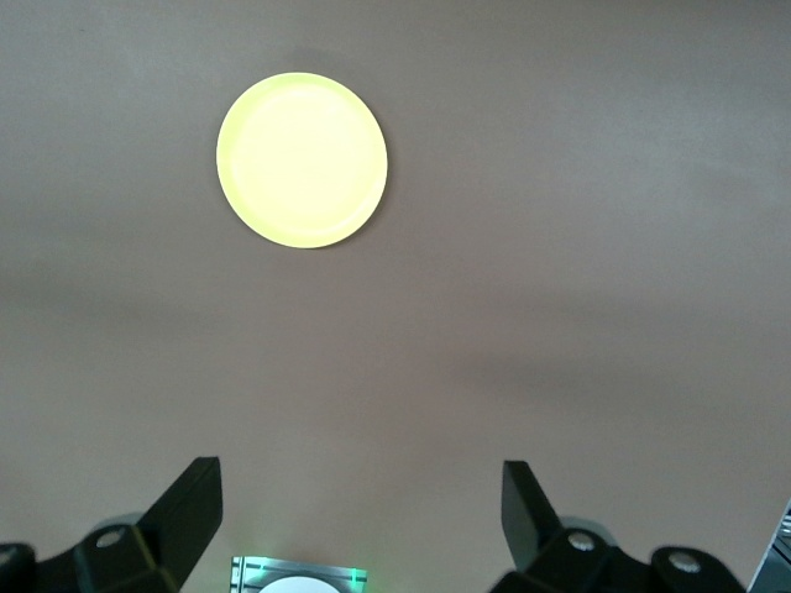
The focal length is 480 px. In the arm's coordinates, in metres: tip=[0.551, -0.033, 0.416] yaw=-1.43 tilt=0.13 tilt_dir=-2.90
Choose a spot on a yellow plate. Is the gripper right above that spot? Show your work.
Yellow plate: pixel (300, 142)
Spot straight below the gripper: (381, 262)
Error right in the image ≈ -0.087 m
Error up in the image ≈ 0.137 m
Image right, in the arm's axes = (cos(yaw), sin(yaw)) = (cos(-1.43), sin(-1.43)) = (0.140, -0.990)
Image up, in the arm's axes = (-sin(yaw), cos(yaw)) = (0.990, 0.140)
Move = error right * image right + error up * image up = -0.087 * (0.140, -0.990) + 0.137 * (0.990, 0.140) = (0.123, 0.105) m
Target = tip + move = (0.551, -0.033) + (0.123, 0.105) = (0.674, 0.072) m
Length of the move = sqrt(0.123^2 + 0.105^2) = 0.162 m
Lined up (within 0.02 m)? 0.162 >= 0.02, so no
